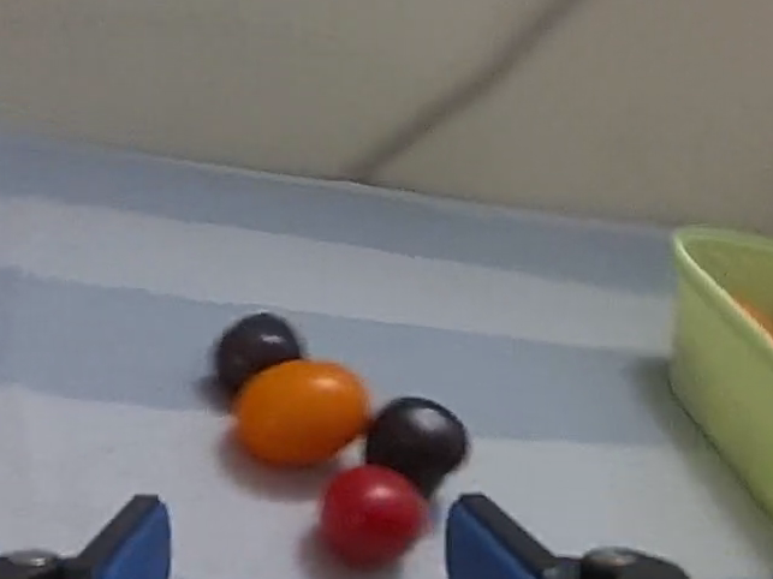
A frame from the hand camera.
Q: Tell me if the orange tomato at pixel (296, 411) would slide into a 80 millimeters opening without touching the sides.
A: Yep.
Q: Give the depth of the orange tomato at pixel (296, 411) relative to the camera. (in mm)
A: 222 millimeters.
